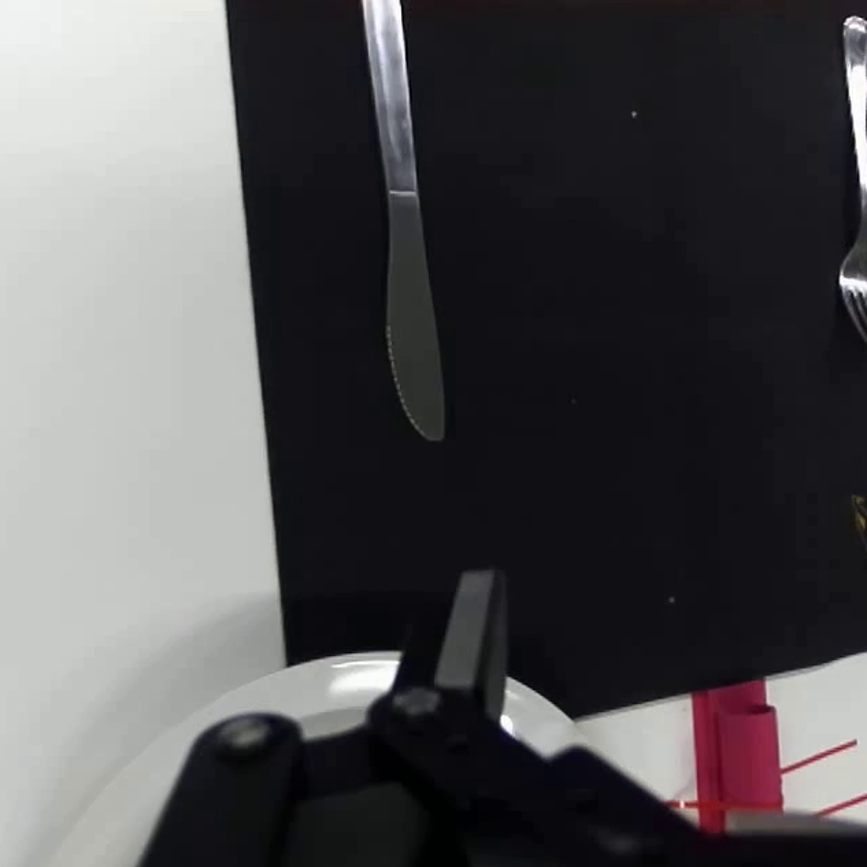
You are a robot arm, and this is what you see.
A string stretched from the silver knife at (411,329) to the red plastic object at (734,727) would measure 23.4 cm.
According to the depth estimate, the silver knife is 38.6 cm from the camera.
